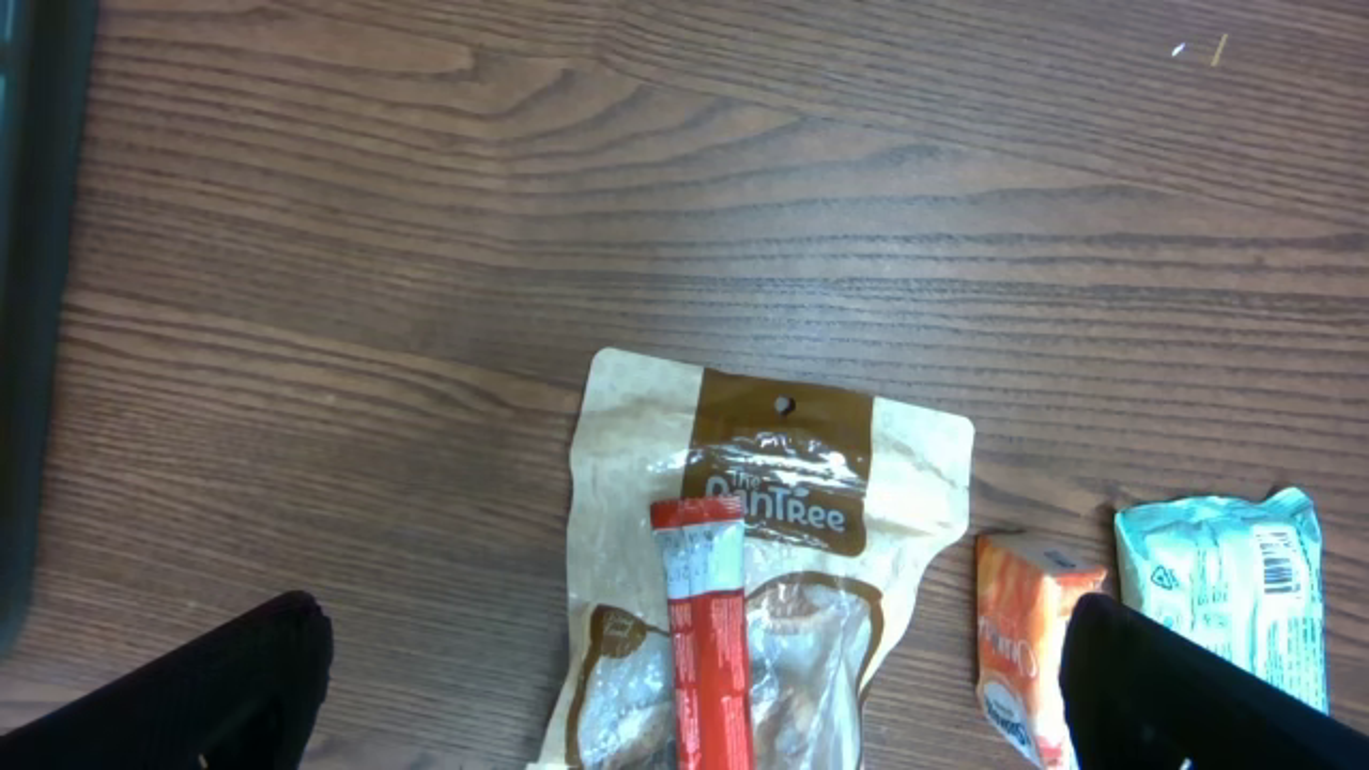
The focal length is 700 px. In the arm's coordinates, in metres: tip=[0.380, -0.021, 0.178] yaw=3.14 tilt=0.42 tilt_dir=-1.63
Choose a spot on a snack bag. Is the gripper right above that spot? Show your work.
Snack bag: at (843, 463)
Going straight down, the gripper lands at: (673, 462)
Offset right in the picture ≈ 0.065 m
Offset up in the picture ≈ -0.001 m
Picture right, in the arm's axes = (cos(yaw), sin(yaw)) = (cos(3.14), sin(3.14)) = (-1.000, 0.002)
Picture up, in the arm's axes = (-sin(yaw), cos(yaw)) = (-0.002, -1.000)
Move = offset right * picture right + offset up * picture up = 0.065 * (-1.000, 0.002) + (-0.001) * (-0.002, -1.000) = (-0.065, 0.001) m
Goal = tip + move = (0.380, -0.021) + (-0.065, 0.001) = (0.315, -0.020) m
Length of the move = sqrt((-0.065)^2 + 0.001^2) = 0.065 m
Lined up (within 0.02 m)? 0.065 >= 0.02, so no
